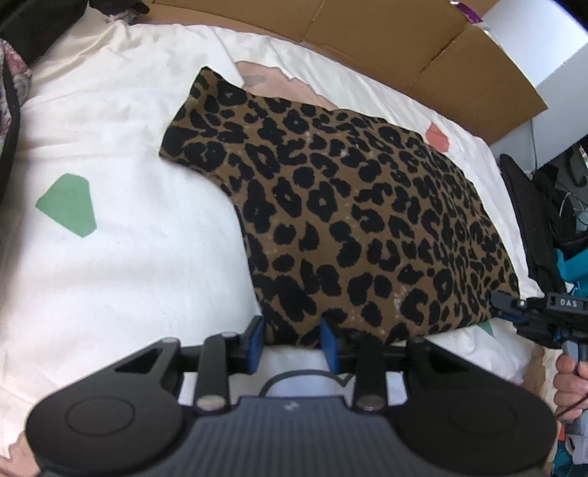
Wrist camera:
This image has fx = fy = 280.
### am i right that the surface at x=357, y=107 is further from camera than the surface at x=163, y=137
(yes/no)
Yes

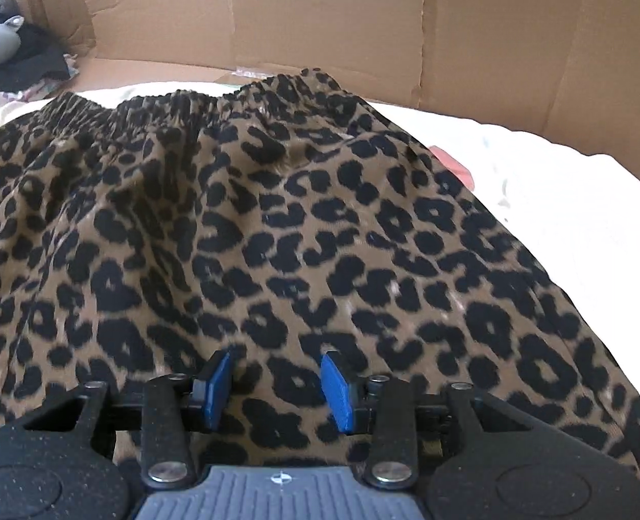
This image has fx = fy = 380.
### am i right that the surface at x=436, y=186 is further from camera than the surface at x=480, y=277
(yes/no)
Yes

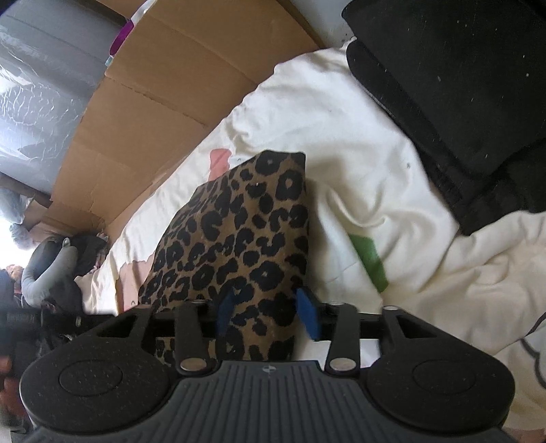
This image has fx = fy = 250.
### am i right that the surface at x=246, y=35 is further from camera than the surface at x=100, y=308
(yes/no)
No

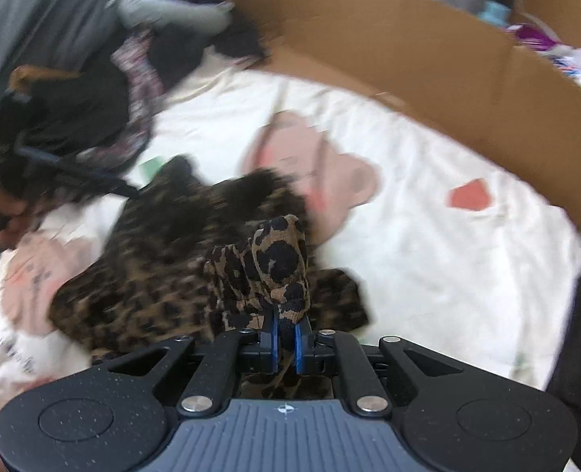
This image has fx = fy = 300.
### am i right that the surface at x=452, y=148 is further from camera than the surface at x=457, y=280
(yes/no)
Yes

